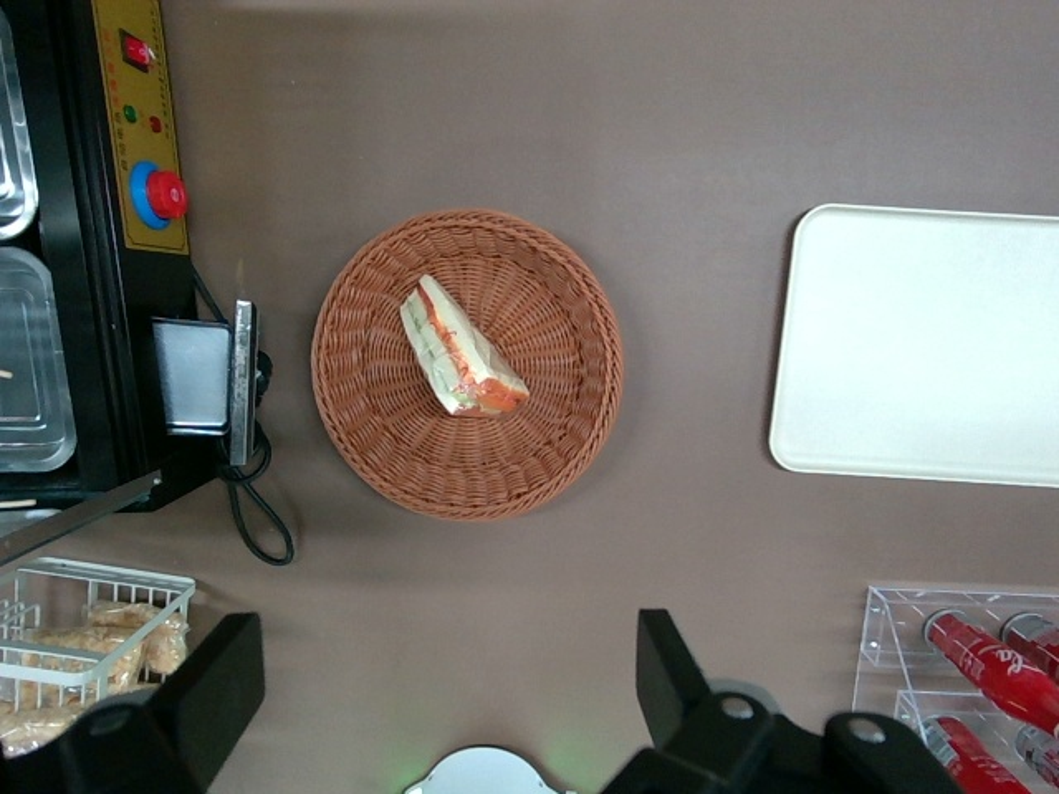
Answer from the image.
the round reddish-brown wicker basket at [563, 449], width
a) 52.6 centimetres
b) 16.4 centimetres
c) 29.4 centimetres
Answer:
c
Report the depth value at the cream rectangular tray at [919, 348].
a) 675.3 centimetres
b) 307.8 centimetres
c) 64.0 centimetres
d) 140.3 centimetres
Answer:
c
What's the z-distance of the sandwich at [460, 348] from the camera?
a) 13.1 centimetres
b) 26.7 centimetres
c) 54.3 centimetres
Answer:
c
